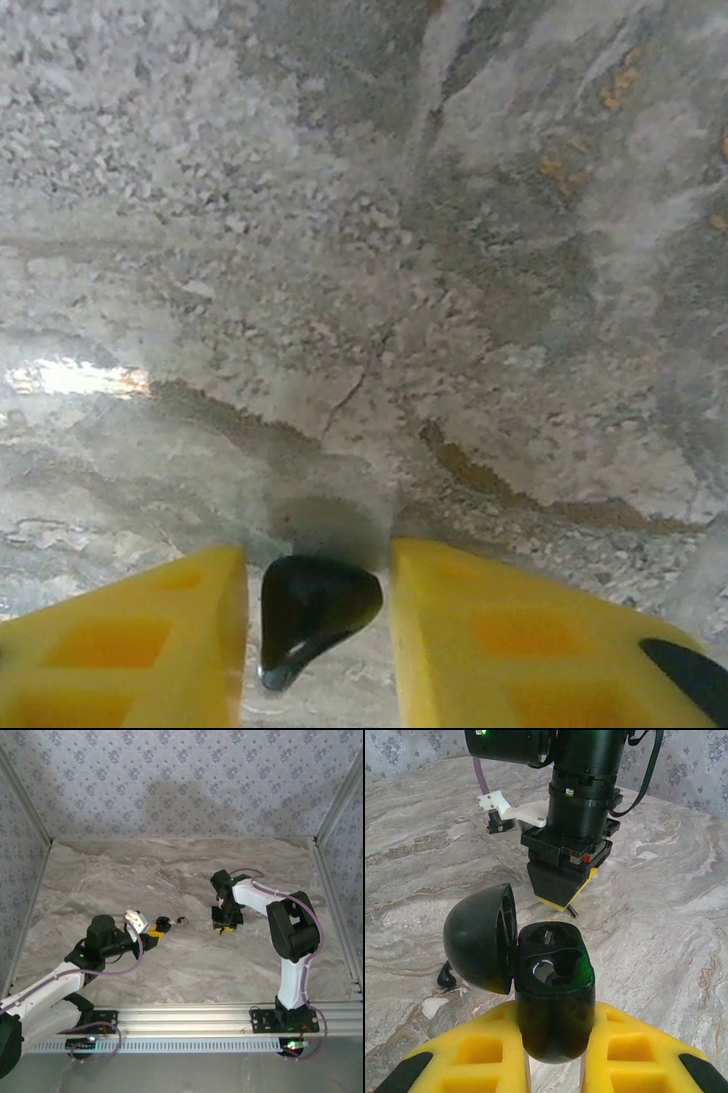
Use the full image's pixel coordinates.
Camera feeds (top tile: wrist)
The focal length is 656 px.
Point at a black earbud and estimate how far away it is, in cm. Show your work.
Pixel: (313, 603)
Endpoints: (264, 622), (366, 625)
Apparent size = √((366 - 264)² + (625 - 622)²) = 102 px
Real size ≈ 1.4 cm
Depth = focal length × real size / apparent size = 656 × 1.4 / 102 = 9.0 cm
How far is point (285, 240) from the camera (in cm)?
7.3
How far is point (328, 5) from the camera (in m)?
0.062
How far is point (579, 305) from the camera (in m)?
0.073
